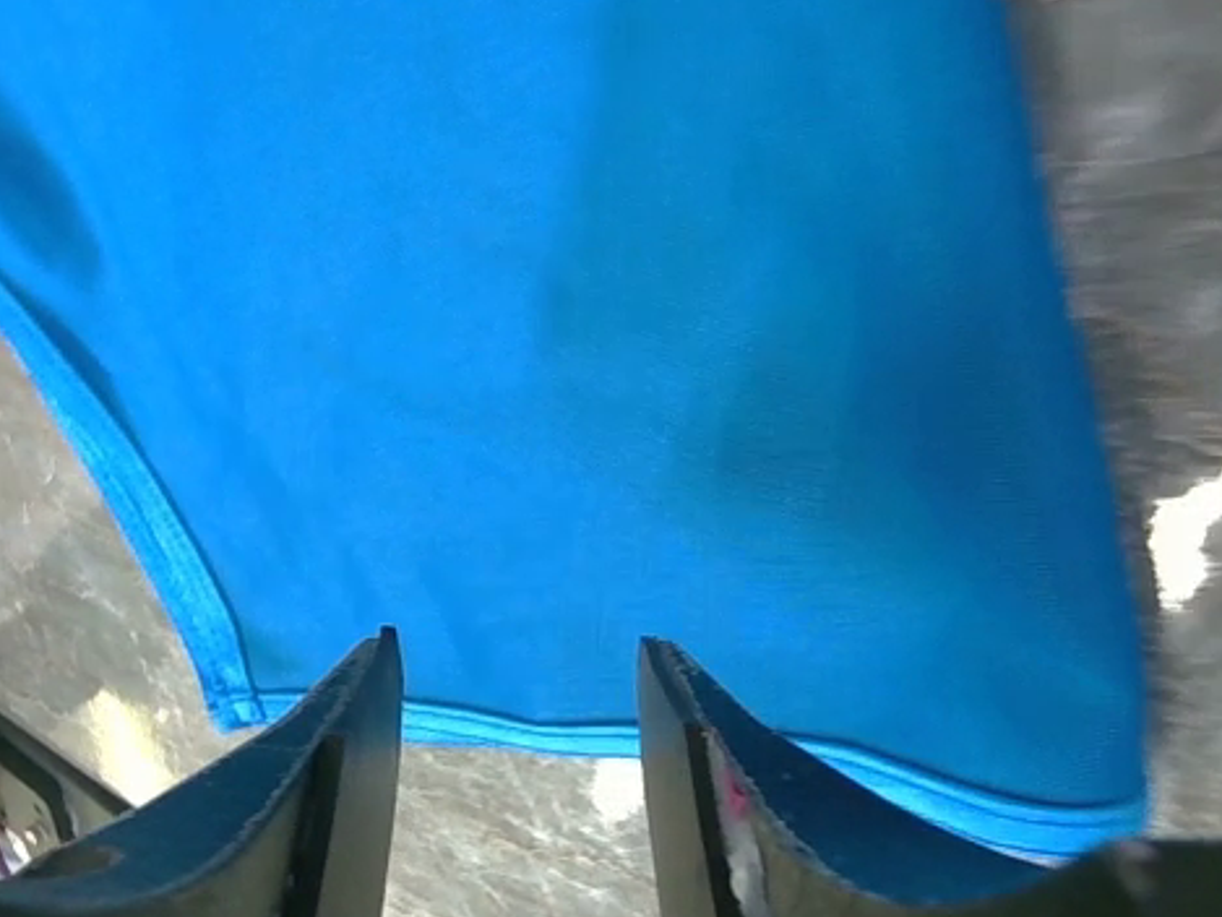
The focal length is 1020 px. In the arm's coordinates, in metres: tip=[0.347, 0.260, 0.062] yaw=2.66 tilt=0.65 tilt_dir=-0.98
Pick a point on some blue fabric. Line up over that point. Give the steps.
Blue fabric: pixel (532, 282)
Where the gripper would land: (670, 515)
Error right in the image ≈ -0.029 m
Error up in the image ≈ 0.038 m
Image right, in the arm's axes = (cos(yaw), sin(yaw)) = (cos(2.66), sin(2.66)) = (-0.886, 0.463)
Image up, in the arm's axes = (-sin(yaw), cos(yaw)) = (-0.463, -0.886)
Move = error right × image right + error up × image up = -0.029 × (-0.886, 0.463) + 0.038 × (-0.463, -0.886) = (0.008, -0.047) m
New position = tip + move = (0.347, 0.260) + (0.008, -0.047) = (0.355, 0.213) m
Distance to move = √(0.008² + (-0.047)²) = 0.048 m
Lined up before the move (within 0.02 m)? 0.048 ≥ 0.02, so no
